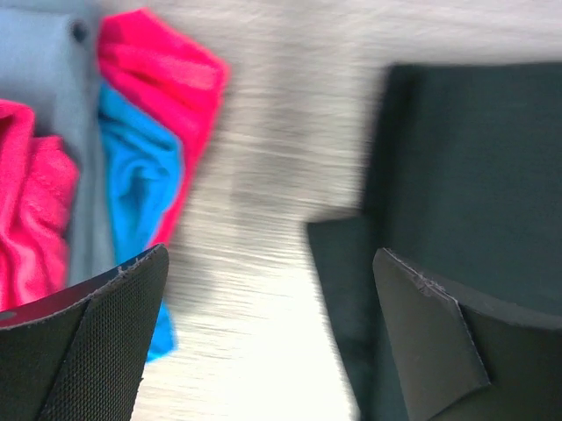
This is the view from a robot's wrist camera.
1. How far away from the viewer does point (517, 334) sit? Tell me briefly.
From the viewpoint of this photo, point (517, 334) is 62 millimeters away.
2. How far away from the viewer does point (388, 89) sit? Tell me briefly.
From the viewpoint of this photo, point (388, 89) is 179 millimeters away.
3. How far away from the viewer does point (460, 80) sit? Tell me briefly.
From the viewpoint of this photo, point (460, 80) is 174 millimeters away.
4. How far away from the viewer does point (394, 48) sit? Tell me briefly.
From the viewpoint of this photo, point (394, 48) is 175 millimeters away.
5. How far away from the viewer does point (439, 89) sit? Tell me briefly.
From the viewpoint of this photo, point (439, 89) is 175 millimeters away.
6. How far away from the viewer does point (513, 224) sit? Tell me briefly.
From the viewpoint of this photo, point (513, 224) is 184 millimeters away.
